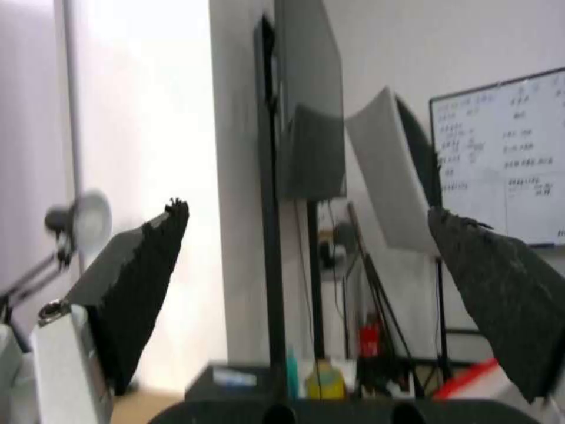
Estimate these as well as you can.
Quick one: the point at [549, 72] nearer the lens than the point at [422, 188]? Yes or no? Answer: No.
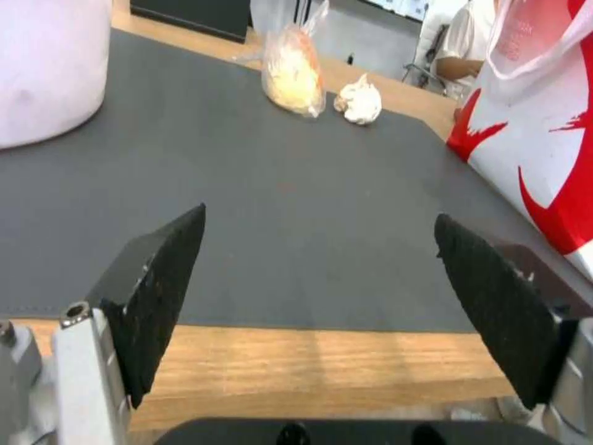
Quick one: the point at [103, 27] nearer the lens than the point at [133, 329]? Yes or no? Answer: No.
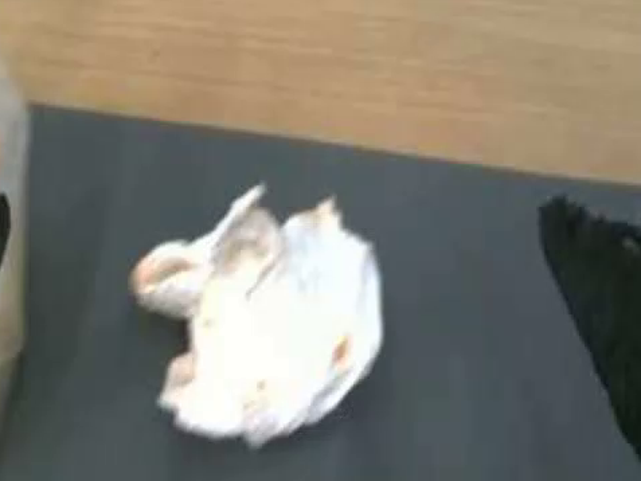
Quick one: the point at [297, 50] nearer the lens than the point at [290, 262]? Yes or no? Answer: No.
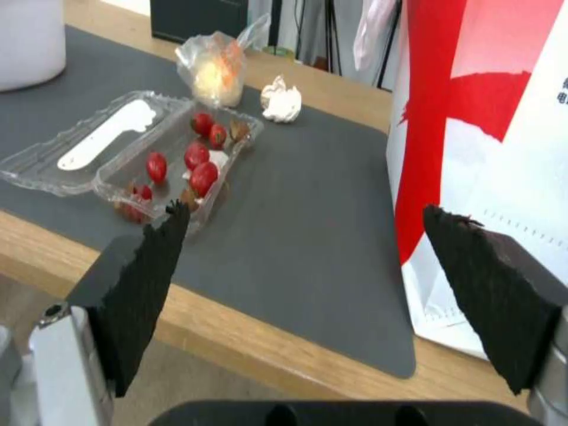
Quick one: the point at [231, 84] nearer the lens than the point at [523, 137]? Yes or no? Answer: No.
